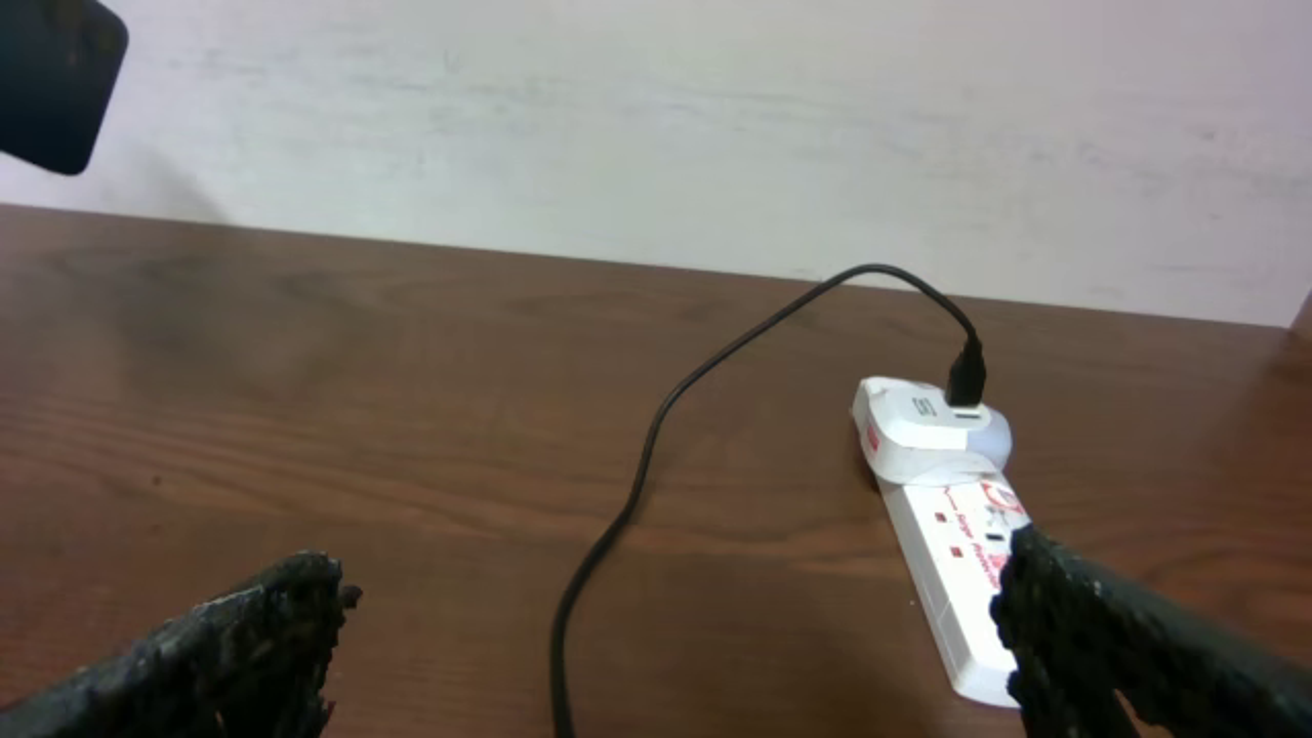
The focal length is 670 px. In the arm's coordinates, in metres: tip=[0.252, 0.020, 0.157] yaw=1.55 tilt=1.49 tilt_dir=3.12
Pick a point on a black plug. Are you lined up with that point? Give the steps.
Black plug: pixel (968, 372)
Spot straight below the gripper: below the image
Gap right in the image ≈ 0.179 m
Gap up in the image ≈ 0.253 m
Image right, in the arm's axes = (cos(yaw), sin(yaw)) = (cos(1.55), sin(1.55)) = (0.021, 1.000)
Image up, in the arm's axes = (-sin(yaw), cos(yaw)) = (-1.000, 0.021)
Move = gap right · image right + gap up · image up = 0.179 · (0.021, 1.000) + 0.253 · (-1.000, 0.021) = (-0.249, 0.184) m
Target = tip + move = (0.252, 0.020) + (-0.249, 0.184) = (0.003, 0.204) m
Distance to move = √((-0.249)² + 0.184²) = 0.310 m
Lined up (within 0.02 m)? 0.310 ≥ 0.02, so no
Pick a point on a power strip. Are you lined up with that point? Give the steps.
Power strip: pixel (935, 447)
Spot straight below the gripper: below the image
Gap right in the image ≈ 0.152 m
Gap up in the image ≈ 0.211 m
Image right, in the arm's axes = (cos(yaw), sin(yaw)) = (cos(1.55), sin(1.55)) = (0.021, 1.000)
Image up, in the arm's axes = (-sin(yaw), cos(yaw)) = (-1.000, 0.021)
Move = gap right · image right + gap up · image up = 0.152 · (0.021, 1.000) + 0.211 · (-1.000, 0.021) = (-0.208, 0.156) m
Target = tip + move = (0.252, 0.020) + (-0.208, 0.156) = (0.044, 0.176) m
Distance to move = √((-0.208)² + 0.156²) = 0.260 m
Lined up (within 0.02 m)? 0.260 ≥ 0.02, so no
